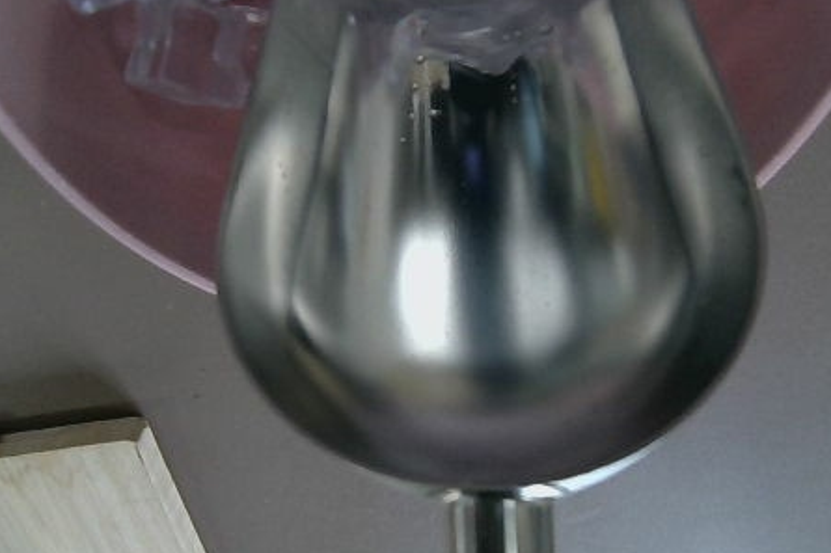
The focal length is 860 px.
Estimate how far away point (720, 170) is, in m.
0.139
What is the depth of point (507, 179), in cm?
12.9
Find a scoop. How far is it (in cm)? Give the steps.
Pixel: (489, 280)
Endpoints: (248, 368), (723, 368)
Size in pixels = 723 − 248 = 475 px
Actual size ≈ 7.3 cm
Distance from the camera = focal length × actual size / size in pixels = 860 × 7.3 / 475 = 13.2 cm
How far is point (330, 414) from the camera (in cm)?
12.5
